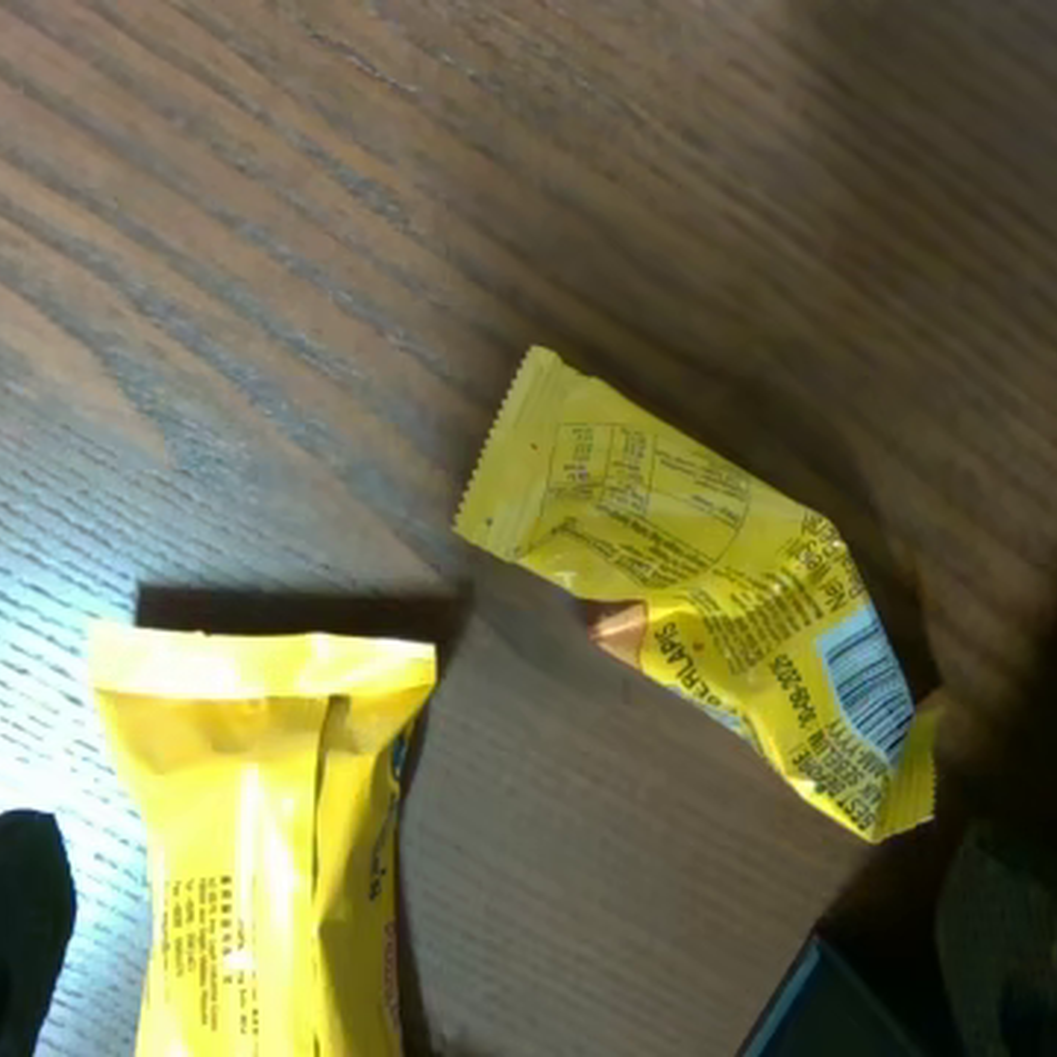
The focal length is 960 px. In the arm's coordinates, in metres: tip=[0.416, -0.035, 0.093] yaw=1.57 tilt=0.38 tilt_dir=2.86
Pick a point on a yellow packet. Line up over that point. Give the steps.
Yellow packet: pixel (606, 503)
Where the gripper would land: (443, 667)
Gap right in the image ≈ 0.026 m
Gap up in the image ≈ 0.033 m
Image right, in the arm's axes = (cos(yaw), sin(yaw)) = (cos(1.57), sin(1.57)) = (0.001, 1.000)
Image up, in the arm's axes = (-sin(yaw), cos(yaw)) = (-1.000, 0.001)
Move = gap right * image right + gap up * image up = 0.026 * (0.001, 1.000) + 0.033 * (-1.000, 0.001) = (-0.033, 0.026) m
Goal = tip + move = (0.416, -0.035) + (-0.033, 0.026) = (0.383, -0.009) m
Distance to move = sqrt((-0.033)^2 + 0.026^2) = 0.042 m
Lined up before the move (within 0.02 m)? 0.042 >= 0.02, so no
